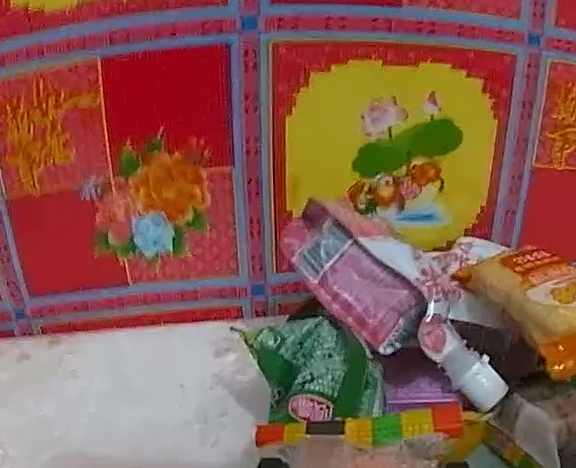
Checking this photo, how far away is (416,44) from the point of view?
25.2 centimetres

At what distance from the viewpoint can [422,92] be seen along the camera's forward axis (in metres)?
0.26

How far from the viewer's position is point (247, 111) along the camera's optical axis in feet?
0.86

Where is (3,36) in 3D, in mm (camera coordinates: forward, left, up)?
(229, 143, 105)

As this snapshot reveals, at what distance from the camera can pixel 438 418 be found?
4.56 inches

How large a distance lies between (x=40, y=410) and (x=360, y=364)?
156 mm

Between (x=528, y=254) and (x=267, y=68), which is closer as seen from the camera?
(x=528, y=254)

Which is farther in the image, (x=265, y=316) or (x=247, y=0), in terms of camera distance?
(x=265, y=316)

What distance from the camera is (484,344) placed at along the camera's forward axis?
0.707 feet

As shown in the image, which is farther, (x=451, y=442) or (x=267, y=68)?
(x=267, y=68)

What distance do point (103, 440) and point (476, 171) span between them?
233 mm

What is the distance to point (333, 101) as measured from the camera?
263 mm

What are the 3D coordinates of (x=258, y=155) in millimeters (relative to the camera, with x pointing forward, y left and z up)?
(272, 16, 40)

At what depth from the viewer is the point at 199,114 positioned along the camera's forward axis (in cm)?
26.0

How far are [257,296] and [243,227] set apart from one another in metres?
0.04

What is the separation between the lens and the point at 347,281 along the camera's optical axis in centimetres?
18.4

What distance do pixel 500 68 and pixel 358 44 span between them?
0.08 m

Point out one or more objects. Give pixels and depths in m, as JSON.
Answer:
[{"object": "green sachet", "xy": [316, 376], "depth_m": 0.158}, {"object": "orange packet", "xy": [560, 301], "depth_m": 0.174}, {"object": "pink packet", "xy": [355, 288], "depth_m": 0.182}, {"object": "red floral cloth", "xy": [382, 5], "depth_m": 0.243}]
